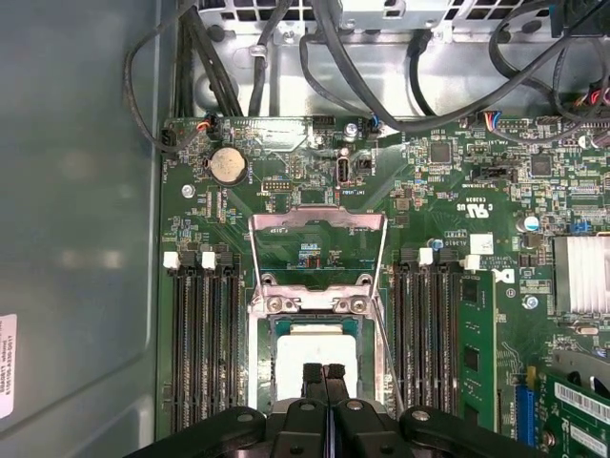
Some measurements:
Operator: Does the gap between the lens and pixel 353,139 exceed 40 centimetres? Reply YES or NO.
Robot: NO
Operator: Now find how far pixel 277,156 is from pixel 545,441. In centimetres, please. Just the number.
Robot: 20.4
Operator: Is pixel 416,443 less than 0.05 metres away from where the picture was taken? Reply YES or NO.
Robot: NO
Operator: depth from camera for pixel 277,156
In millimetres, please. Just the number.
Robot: 220
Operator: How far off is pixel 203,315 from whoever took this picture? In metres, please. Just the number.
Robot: 0.213
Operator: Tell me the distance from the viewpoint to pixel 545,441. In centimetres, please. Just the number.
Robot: 18.7
